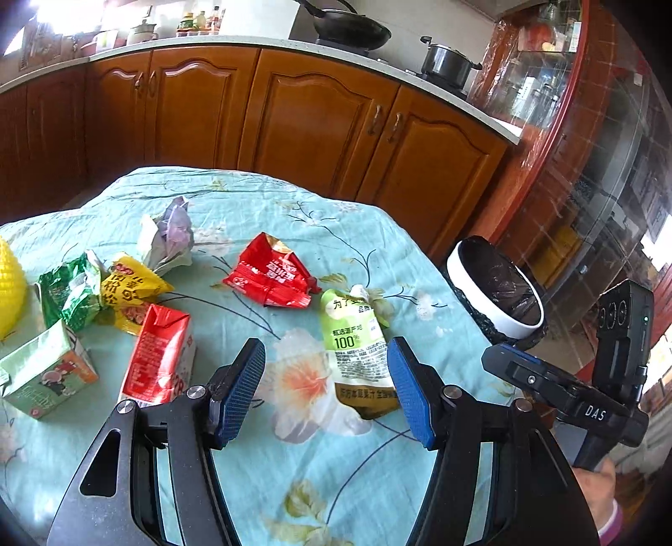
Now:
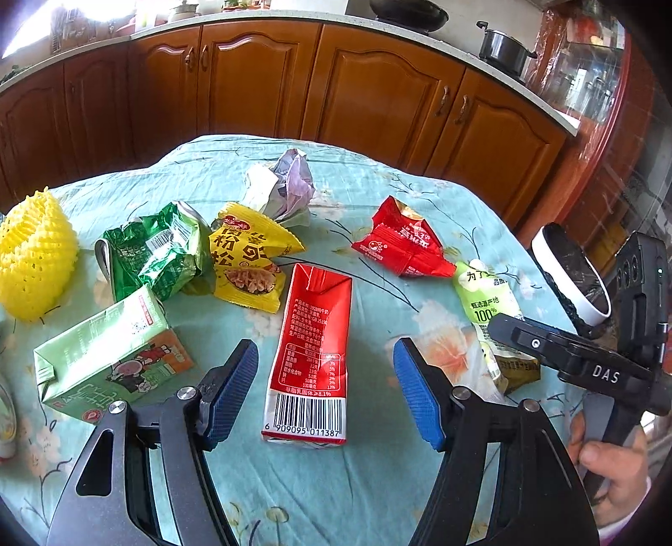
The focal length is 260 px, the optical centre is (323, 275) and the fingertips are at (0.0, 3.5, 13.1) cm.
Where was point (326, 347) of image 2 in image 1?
[163, 367]
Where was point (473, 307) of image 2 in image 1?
[334, 334]
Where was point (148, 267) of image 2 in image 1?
[68, 304]
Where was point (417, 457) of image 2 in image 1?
[258, 466]
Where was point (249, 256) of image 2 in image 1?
[126, 298]
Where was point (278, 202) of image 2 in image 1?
[161, 248]
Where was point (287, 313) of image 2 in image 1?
[138, 342]
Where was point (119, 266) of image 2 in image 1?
[48, 304]
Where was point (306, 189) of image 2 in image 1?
[184, 235]
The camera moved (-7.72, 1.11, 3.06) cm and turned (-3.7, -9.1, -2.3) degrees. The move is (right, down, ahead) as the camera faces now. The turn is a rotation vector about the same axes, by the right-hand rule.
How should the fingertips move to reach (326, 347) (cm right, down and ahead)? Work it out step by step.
Match in image 1: (163, 367)
Lens distortion: too large to triangulate
Depth by eye ≈ 11.0 cm
Right of the camera = (x - centre x) * depth / focal length = (326 - 323) * 11.0 / 260 = 0.1 cm
Down from the camera = (y - centre y) * depth / focal length = (347 - 275) * 11.0 / 260 = 3.0 cm
Offset = (right, down, depth) - fingertips = (0.1, 3.0, 11.0) - (0.0, 3.5, 13.1) = (0.1, -0.5, -2.1) cm
Between the fingers? yes
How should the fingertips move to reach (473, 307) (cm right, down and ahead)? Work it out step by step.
Match in image 1: (334, 334)
Lens distortion: too large to triangulate
Depth by eye ≈ 17.8 cm
Right of the camera ≈ 11.8 cm
Down from the camera ≈ 2.5 cm
Offset = (right, down, depth) - fingertips = (11.8, 2.5, 17.8) - (0.0, 3.5, 13.1) = (11.8, -1.0, 4.7) cm
Between the fingers? no
